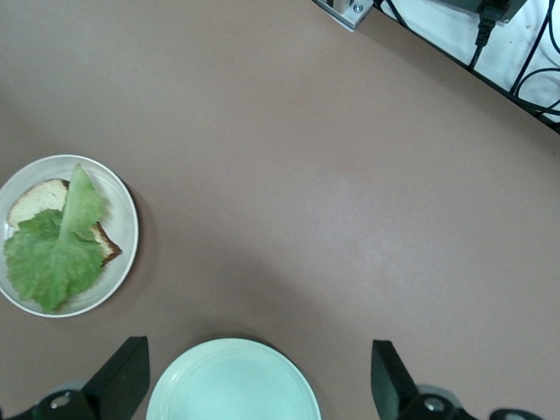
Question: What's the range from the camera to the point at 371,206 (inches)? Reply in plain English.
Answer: From where the picture was taken, the point at 371,206 is about 18.0 inches away.

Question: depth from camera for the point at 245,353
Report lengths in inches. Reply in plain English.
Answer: The point at 245,353 sits 17.1 inches from the camera.

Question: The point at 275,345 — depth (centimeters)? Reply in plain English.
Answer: The distance between the lens and the point at 275,345 is 44.9 centimeters.

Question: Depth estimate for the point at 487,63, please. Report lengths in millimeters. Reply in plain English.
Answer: Relative to the camera, the point at 487,63 sits at a depth of 459 millimeters.

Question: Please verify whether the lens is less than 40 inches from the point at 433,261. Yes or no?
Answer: yes

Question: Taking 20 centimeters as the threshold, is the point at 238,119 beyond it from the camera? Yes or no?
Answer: yes

